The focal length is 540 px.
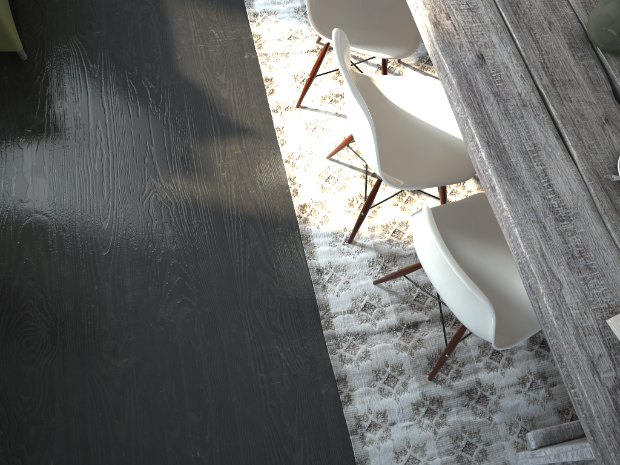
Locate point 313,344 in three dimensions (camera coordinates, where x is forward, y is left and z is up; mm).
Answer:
(1883, -14, -392)

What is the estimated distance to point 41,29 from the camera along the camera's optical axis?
7.86 ft

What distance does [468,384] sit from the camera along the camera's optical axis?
1.86 m

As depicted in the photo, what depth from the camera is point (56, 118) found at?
7.22 ft

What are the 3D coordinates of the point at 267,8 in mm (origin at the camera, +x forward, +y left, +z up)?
(2554, 203, 1067)

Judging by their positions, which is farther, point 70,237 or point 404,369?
point 70,237

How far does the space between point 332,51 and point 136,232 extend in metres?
1.21

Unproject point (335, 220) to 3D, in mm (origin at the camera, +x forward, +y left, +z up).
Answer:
(2093, -98, 46)

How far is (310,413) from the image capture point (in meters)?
1.78

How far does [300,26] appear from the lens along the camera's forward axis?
2521 millimetres

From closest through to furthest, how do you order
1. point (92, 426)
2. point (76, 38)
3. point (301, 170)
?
1. point (92, 426)
2. point (301, 170)
3. point (76, 38)

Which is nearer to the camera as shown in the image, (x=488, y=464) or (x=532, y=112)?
(x=532, y=112)

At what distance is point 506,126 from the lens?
4.49 ft

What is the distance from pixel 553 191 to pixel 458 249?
15.6 inches

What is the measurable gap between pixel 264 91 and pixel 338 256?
83 cm

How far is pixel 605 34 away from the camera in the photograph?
1448 millimetres

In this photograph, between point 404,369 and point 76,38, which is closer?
point 404,369

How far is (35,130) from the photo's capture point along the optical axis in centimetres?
217

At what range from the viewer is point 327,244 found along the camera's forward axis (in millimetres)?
2045

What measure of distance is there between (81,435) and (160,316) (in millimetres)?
440

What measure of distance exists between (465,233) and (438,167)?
9.3 inches

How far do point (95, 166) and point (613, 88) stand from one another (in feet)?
5.93

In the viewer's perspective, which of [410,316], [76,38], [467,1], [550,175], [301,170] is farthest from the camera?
[76,38]
